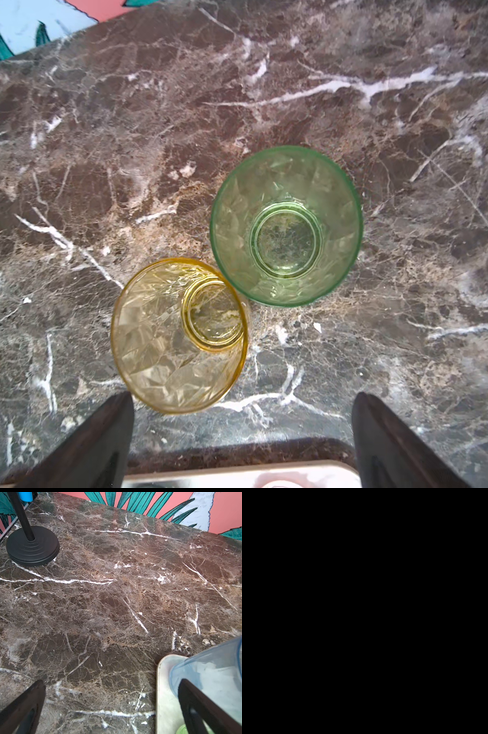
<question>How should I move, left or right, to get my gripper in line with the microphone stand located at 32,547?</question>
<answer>Pretty sure it's left.</answer>
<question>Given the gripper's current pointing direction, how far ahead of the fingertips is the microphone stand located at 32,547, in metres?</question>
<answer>Close to 0.270 meters.</answer>
